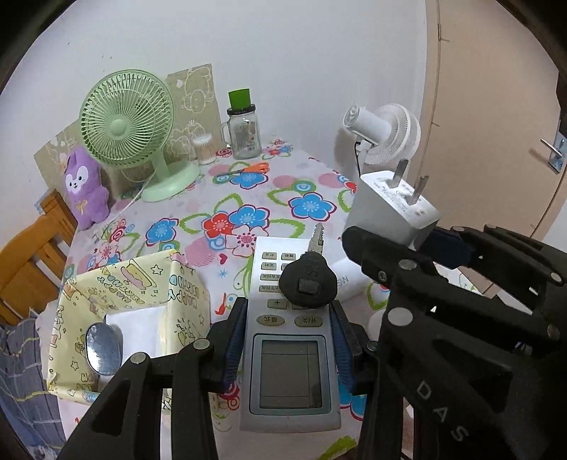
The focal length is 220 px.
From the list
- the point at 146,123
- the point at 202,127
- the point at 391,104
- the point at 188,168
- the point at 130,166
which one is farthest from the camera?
the point at 391,104

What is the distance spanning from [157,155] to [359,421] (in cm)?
60.5

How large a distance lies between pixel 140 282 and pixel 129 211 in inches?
13.35

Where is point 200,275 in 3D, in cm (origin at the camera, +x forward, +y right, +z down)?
(29.6, -12.3, 4.0)

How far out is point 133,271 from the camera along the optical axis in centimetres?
19.8

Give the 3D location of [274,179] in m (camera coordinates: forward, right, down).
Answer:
(0.450, -0.024, -0.146)

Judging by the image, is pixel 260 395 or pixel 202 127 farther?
pixel 202 127

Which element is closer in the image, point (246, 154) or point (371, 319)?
point (371, 319)

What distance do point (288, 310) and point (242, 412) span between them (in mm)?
55

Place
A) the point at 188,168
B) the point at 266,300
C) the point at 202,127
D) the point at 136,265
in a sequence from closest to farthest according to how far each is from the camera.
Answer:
the point at 266,300, the point at 136,265, the point at 188,168, the point at 202,127

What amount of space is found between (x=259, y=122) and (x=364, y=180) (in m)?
0.64

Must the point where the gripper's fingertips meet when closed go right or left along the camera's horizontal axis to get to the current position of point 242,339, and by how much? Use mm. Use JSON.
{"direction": "left", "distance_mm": 20}

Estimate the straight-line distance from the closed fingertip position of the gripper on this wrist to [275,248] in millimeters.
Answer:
35

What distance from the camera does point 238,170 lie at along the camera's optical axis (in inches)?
19.38

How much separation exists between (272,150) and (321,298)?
54.2 centimetres

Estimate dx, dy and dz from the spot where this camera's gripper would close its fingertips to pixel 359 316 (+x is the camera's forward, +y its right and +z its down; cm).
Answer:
(11.0, 8.9, 4.8)

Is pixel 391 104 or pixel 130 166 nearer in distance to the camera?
pixel 130 166

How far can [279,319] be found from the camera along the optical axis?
0.10 m

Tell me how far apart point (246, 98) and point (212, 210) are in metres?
0.29

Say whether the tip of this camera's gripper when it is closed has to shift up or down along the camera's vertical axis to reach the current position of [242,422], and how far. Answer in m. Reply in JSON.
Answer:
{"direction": "down", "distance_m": 0.038}

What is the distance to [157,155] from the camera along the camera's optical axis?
420 mm

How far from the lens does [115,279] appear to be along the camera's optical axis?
19.9cm

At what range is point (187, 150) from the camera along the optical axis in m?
0.55

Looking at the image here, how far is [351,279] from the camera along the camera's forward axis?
0.814ft

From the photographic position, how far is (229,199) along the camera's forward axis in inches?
16.26

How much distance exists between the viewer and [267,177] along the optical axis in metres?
0.46

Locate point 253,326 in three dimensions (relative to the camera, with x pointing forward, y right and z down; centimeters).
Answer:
(10.0, -1.5, 3.8)
